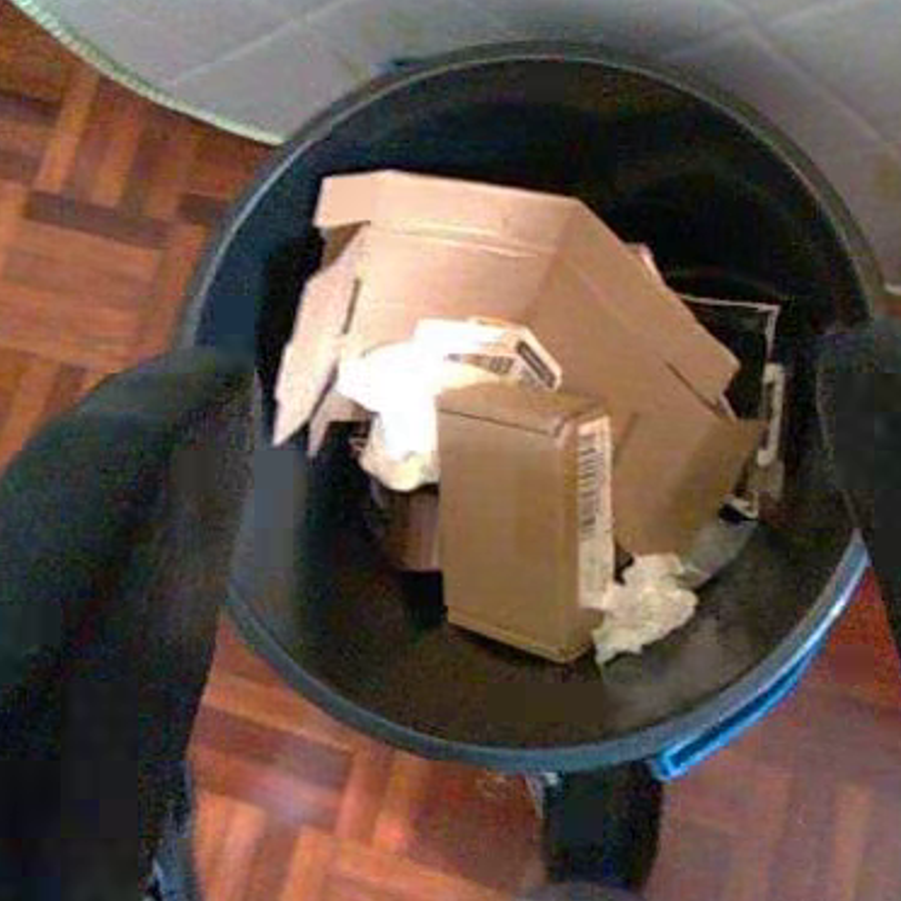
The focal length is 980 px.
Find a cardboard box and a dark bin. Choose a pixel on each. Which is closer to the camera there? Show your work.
Cardboard box: at (529, 551), depth ≈ 50.5 cm
Dark bin: at (684, 170), depth ≈ 45.2 cm
Compare the depths: 45.2 < 50.5
Answer: dark bin
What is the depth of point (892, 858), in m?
0.63
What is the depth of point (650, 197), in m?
0.48
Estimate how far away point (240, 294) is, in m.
0.44
